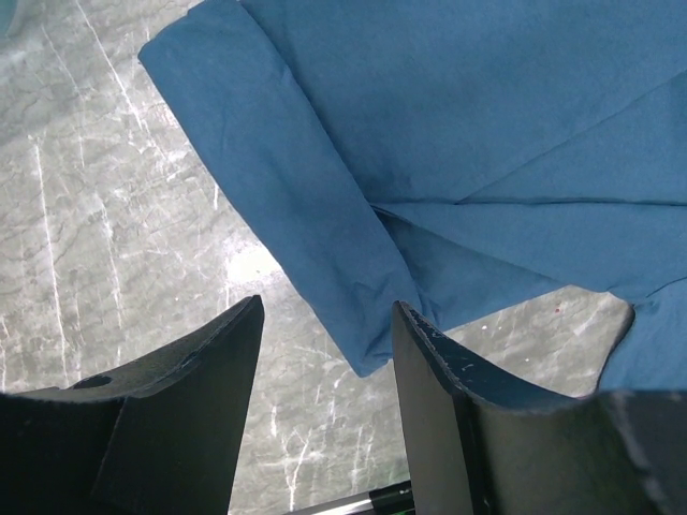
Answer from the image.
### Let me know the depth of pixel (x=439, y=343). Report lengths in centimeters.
approx. 10.1 centimeters

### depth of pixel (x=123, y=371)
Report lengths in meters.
approx. 0.083 meters

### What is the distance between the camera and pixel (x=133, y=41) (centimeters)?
approx. 21.8 centimeters

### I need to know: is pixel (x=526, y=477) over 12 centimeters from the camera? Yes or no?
no

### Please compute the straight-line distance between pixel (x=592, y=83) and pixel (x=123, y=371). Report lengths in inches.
approx. 10.7 inches

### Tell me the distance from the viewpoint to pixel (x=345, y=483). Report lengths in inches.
approx. 13.0 inches

